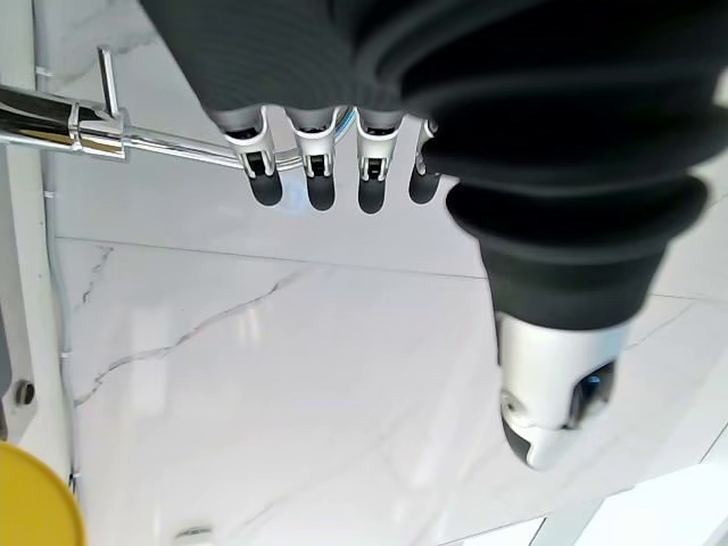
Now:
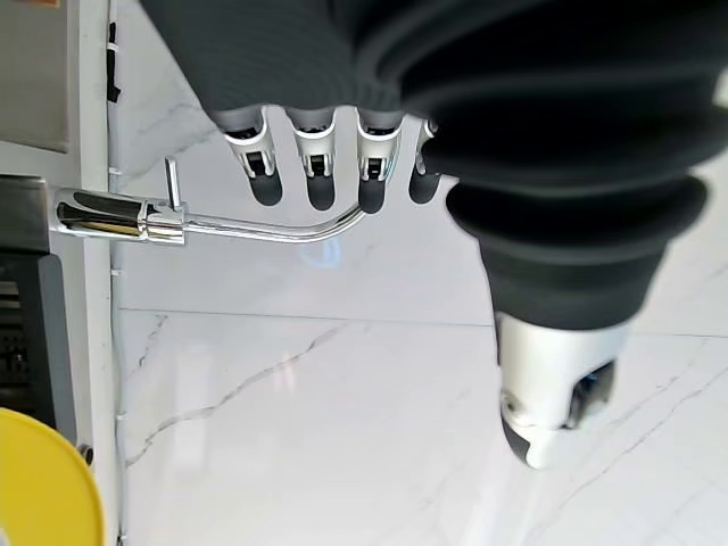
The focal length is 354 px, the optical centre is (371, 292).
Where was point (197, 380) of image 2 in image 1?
[150, 319]
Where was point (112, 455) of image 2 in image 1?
[58, 394]
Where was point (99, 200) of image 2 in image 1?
[21, 98]
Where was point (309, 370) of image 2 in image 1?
[272, 313]
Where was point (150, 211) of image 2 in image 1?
[84, 116]
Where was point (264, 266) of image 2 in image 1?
[223, 200]
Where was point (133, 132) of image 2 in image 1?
[65, 26]
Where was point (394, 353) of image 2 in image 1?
[360, 299]
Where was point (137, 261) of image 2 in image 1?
[74, 183]
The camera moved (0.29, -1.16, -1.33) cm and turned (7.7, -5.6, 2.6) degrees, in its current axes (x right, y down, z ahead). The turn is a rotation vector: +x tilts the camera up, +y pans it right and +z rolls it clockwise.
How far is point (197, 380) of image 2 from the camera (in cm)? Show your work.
Same point in image 1: (150, 319)
Lens distortion: small
With the camera's turn undone = (150, 319) rotated by (-7.7, 5.6, -2.6) degrees = (194, 374)
Parallax in y = 374 − 380 = -6 px, too small to triangulate
Depth by eye ≈ 52.1 cm
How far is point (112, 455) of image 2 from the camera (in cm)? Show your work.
Same point in image 1: (58, 394)
Lens distortion: small
With the camera's turn undone = (58, 394) rotated by (-7.7, 5.6, -2.6) degrees = (107, 451)
Parallax in x = 107 − 112 = -5 px, too small to triangulate
Depth by eye ≈ 49.0 cm
